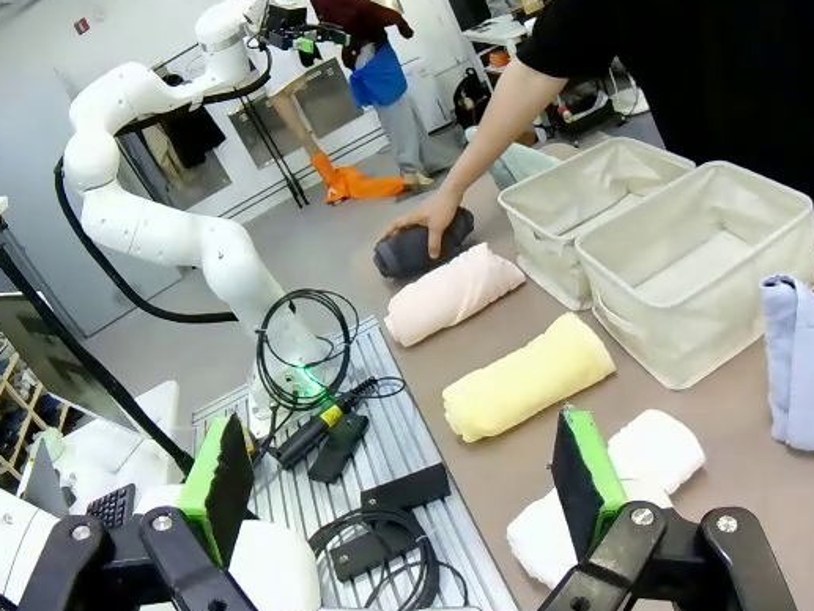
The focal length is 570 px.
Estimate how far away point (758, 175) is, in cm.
70.2
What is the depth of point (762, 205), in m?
0.710
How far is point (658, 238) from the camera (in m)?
0.803
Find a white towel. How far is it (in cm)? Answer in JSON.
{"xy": [655, 452], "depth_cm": 51.8}
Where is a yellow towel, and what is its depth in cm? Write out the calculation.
Pixel: (566, 361)
Opposite edges: (452, 428), (598, 337)
Size in the image = sqrt((598 - 452)^2 + (428 - 337)^2) = 172 px
Real size: about 21.8 cm
Distance from the camera = focal length * real size / size in the image = 570 * 21.8 / 172 = 72.2 cm
